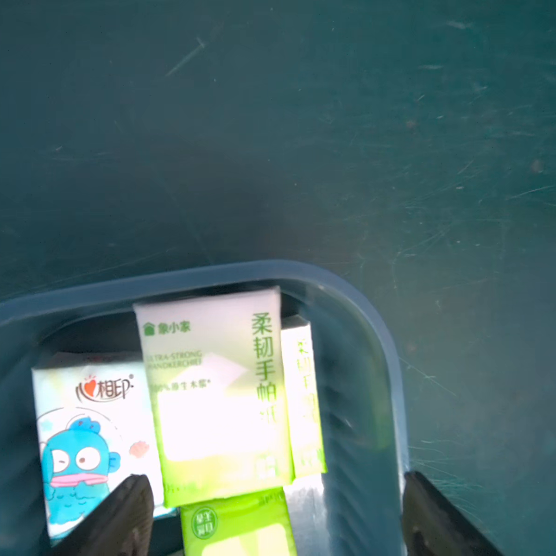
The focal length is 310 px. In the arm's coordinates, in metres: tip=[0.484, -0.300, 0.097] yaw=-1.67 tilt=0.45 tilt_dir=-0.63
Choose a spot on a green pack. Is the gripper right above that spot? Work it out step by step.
Green pack: pixel (214, 394)
Where the gripper would land: (262, 435)
Error right in the picture ≈ -0.017 m
Error up in the picture ≈ 0.016 m
Picture right, in the arm's axes = (cos(yaw), sin(yaw)) = (cos(-1.67), sin(-1.67)) = (-0.099, -0.995)
Picture up, in the arm's axes = (-sin(yaw), cos(yaw)) = (0.995, -0.099)
Move = error right * picture right + error up * picture up = -0.017 * (-0.099, -0.995) + 0.016 * (0.995, -0.099) = (0.018, 0.015) m
Goal = tip + move = (0.484, -0.300) + (0.018, 0.015) = (0.502, -0.285) m
Distance to move = sqrt(0.018^2 + 0.015^2) = 0.023 m
Lined up (within 0.02 m)? 0.023 >= 0.02, so no
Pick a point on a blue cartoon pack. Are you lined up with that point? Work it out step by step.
Blue cartoon pack: pixel (84, 433)
Where the gripper would land: (262, 435)
Error right in the picture ≈ -0.071 m
Error up in the picture ≈ -0.006 m
Picture right, in the arm's axes = (cos(yaw), sin(yaw)) = (cos(-1.67), sin(-1.67)) = (-0.099, -0.995)
Picture up, in the arm's axes = (-sin(yaw), cos(yaw)) = (0.995, -0.099)
Move = error right * picture right + error up * picture up = -0.071 * (-0.099, -0.995) + (-0.006) * (0.995, -0.099) = (0.001, 0.071) m
Goal = tip + move = (0.484, -0.300) + (0.001, 0.071) = (0.485, -0.229) m
Distance to move = sqrt(0.001^2 + 0.071^2) = 0.071 m
Lined up (within 0.02 m)? 0.071 >= 0.02, so no
